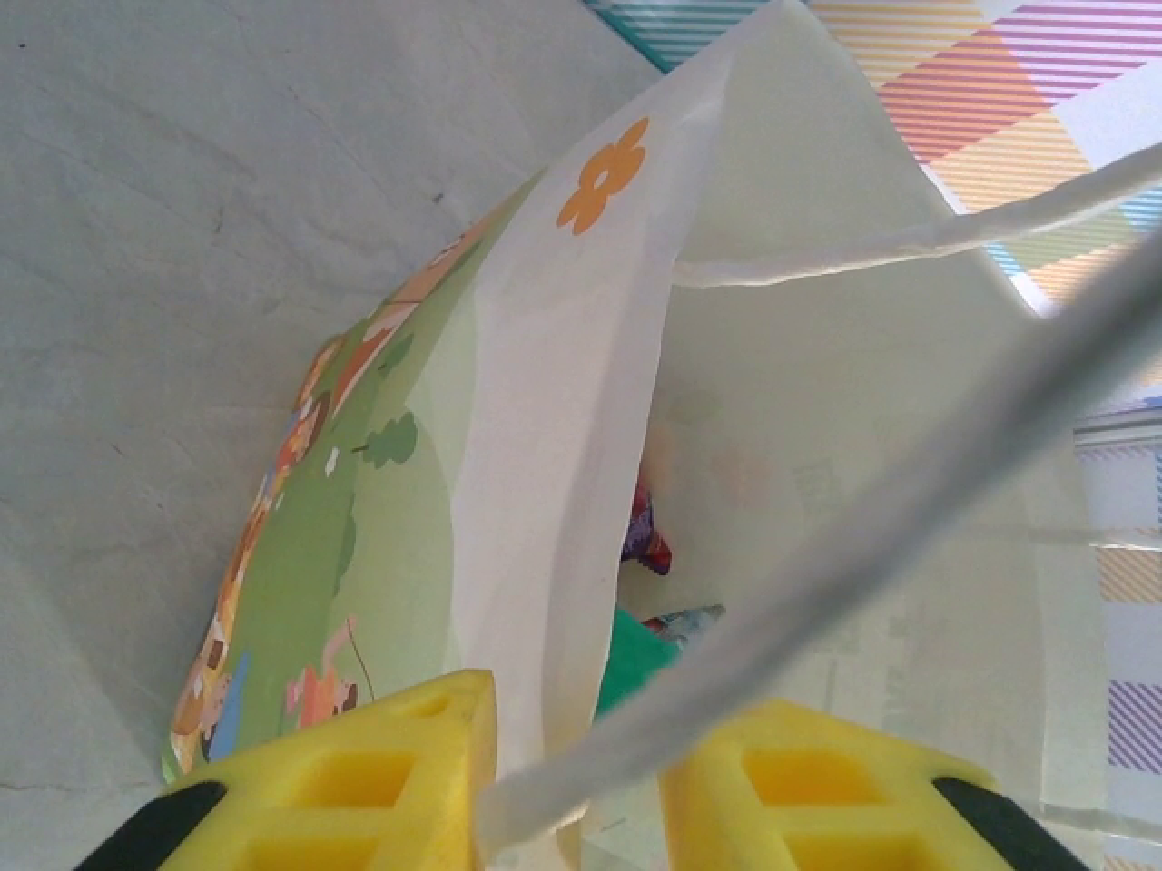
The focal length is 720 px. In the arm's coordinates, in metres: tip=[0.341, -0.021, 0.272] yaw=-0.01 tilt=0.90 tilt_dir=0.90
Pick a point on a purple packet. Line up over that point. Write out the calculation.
Purple packet: pixel (645, 536)
Where the gripper would land: (566, 705)
Offset right in the image ~ 0.151 m
Offset up in the image ~ 0.039 m
Image right, in the arm's axes = (cos(yaw), sin(yaw)) = (cos(-0.01), sin(-0.01)) = (1.000, -0.010)
Image up, in the arm's axes = (-sin(yaw), cos(yaw)) = (0.010, 1.000)
Move = offset right * image right + offset up * image up = 0.151 * (1.000, -0.010) + 0.039 * (0.010, 1.000) = (0.151, 0.037) m
Goal = tip + move = (0.341, -0.021) + (0.151, 0.037) = (0.492, 0.016) m
Length of the move = sqrt(0.151**2 + 0.037**2) = 0.155 m
Already lined up (within 0.02 m)? 0.155 >= 0.02, so no
